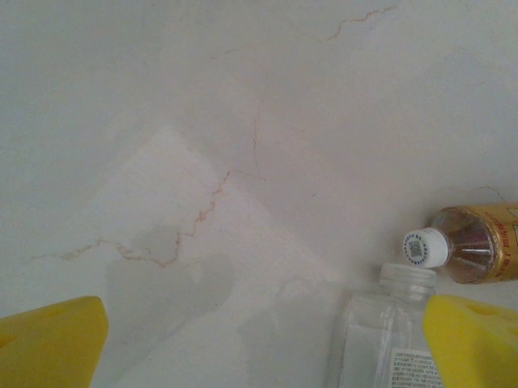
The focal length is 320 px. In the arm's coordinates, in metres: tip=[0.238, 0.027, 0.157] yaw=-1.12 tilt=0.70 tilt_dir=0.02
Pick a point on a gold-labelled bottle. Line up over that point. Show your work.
Gold-labelled bottle: at (468, 240)
Going straight down, the gripper lands at: (198, 276)
Gap right in the image ≈ 0.205 m
Gap up in the image ≈ 0.023 m
Image right, in the arm's axes = (cos(yaw), sin(yaw)) = (cos(-1.12), sin(-1.12)) = (0.436, -0.900)
Image up, in the arm's axes = (-sin(yaw), cos(yaw)) = (0.900, 0.436)
Move = gap right × image right + gap up × image up = 0.205 × (0.436, -0.900) + 0.023 × (0.900, 0.436) = (0.110, -0.174) m
New position = tip + move = (0.238, 0.027) + (0.110, -0.174) = (0.348, -0.147) m
Length of the move = √(0.110² + (-0.174)²) = 0.206 m
Already lined up (within 0.02 m)? 0.206 ≥ 0.02, so no
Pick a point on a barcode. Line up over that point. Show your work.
Barcode: at (414, 246)
Going straight down, the gripper lands at: (198, 276)
Gap right in the image ≈ 0.163 m
Gap up in the image ≈ 0.020 m
Image right, in the arm's axes = (cos(yaw), sin(yaw)) = (cos(-1.12), sin(-1.12)) = (0.436, -0.900)
Image up, in the arm's axes = (-sin(yaw), cos(yaw)) = (0.900, 0.436)
Move = gap right × image right + gap up × image up = 0.163 × (0.436, -0.900) + 0.020 × (0.900, 0.436) = (0.089, -0.138) m
New position = tip + move = (0.238, 0.027) + (0.089, -0.138) = (0.327, -0.111) m
Length of the move = √(0.089² + (-0.138)²) = 0.164 m
Already lined up (within 0.02 m)? 0.164 ≥ 0.02, so no
